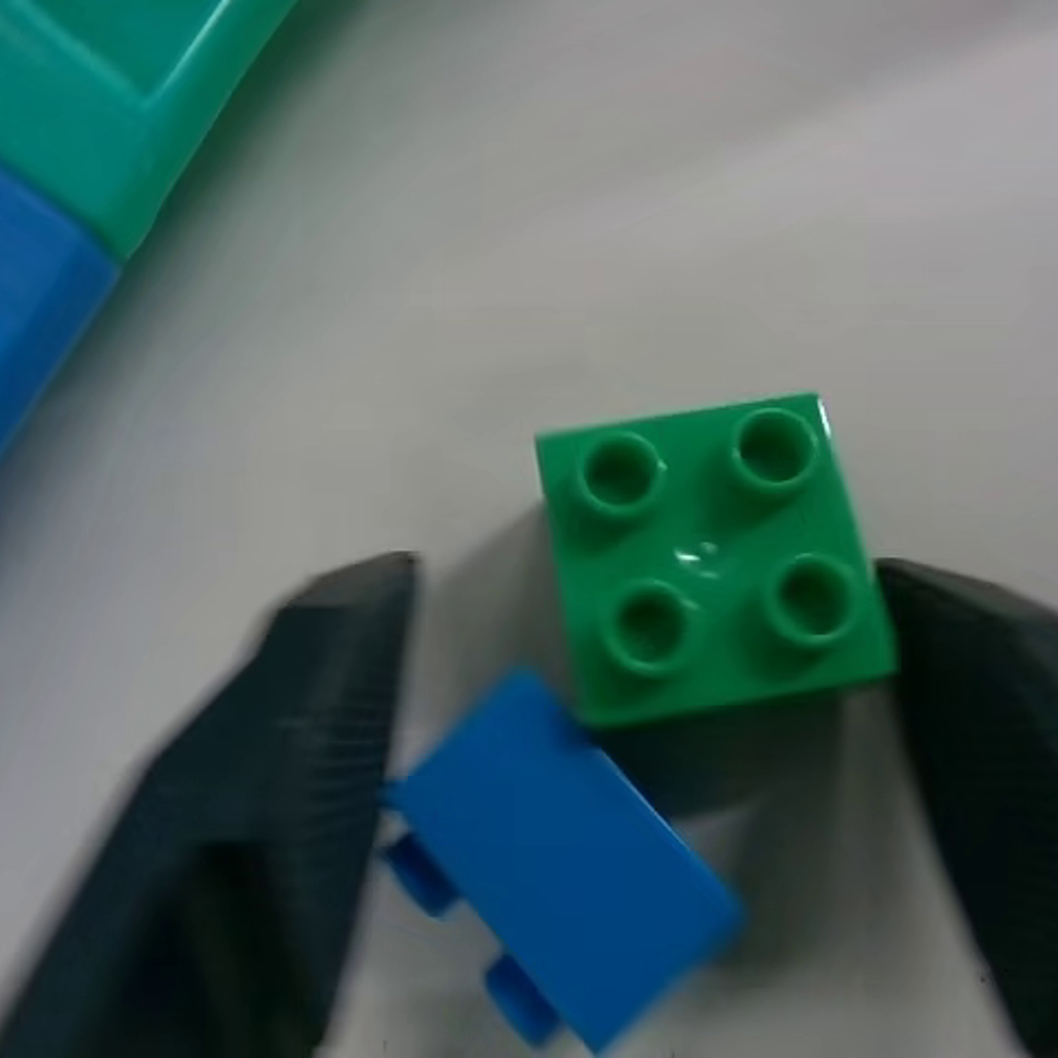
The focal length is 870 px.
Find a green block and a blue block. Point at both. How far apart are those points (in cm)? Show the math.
Green block: at (713, 558), depth ≈ 9.0 cm
Blue block: at (560, 858), depth ≈ 8.6 cm
Gap in the image plane ≈ 3.4 cm
Depth gap = 9.0 - 8.6 = 0.4 cm
Straight-line distance = sqrt(gap in the image plane^2 + depth gap^2) = sqrt(3.4^2 + 0.4^2) = 3.4 cm
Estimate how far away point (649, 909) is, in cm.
8.5
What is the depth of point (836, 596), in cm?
8.9
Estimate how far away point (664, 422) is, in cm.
9.1
